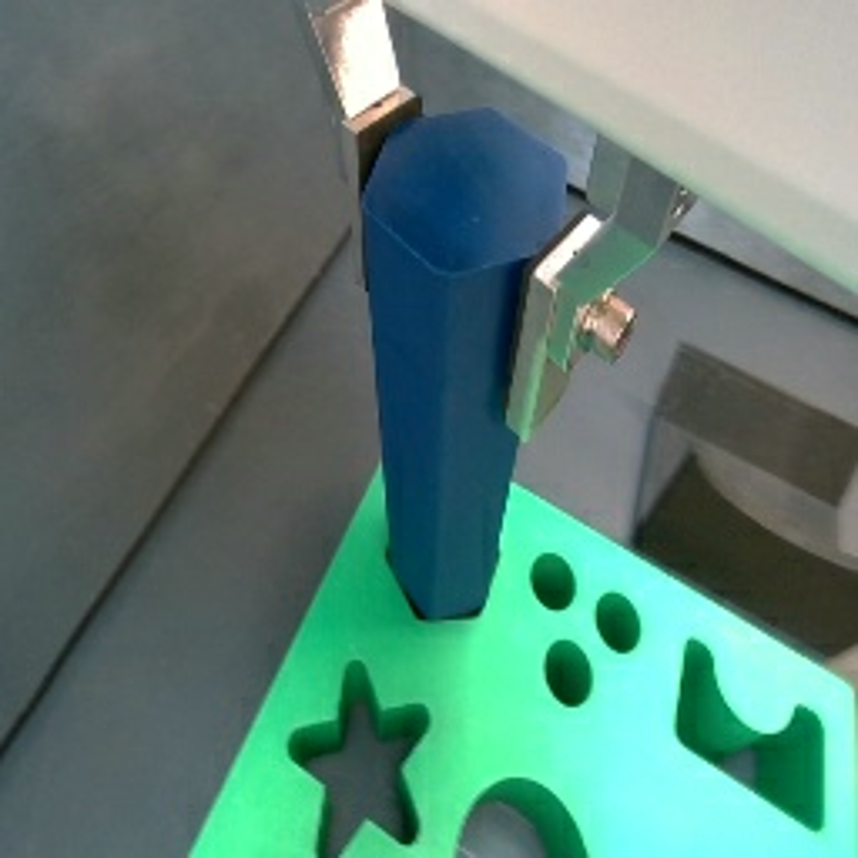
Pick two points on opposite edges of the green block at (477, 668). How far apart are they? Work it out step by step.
True size ≈ 24.1 cm
Edges: (283, 668), (819, 668)
Apparent size = 819 − 283 = 536 px
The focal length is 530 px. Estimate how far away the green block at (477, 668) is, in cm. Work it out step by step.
Depth = focal length × true size ÷ apparent size = 530 × 24.1 ÷ 536 = 23.8 cm
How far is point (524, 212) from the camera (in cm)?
12.6
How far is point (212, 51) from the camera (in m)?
0.314
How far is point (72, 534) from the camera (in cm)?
25.8
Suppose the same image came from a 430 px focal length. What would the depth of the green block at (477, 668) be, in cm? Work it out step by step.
Depth = focal length × true size ÷ apparent size = 430 × 24.1 ÷ 536 = 19.3 cm
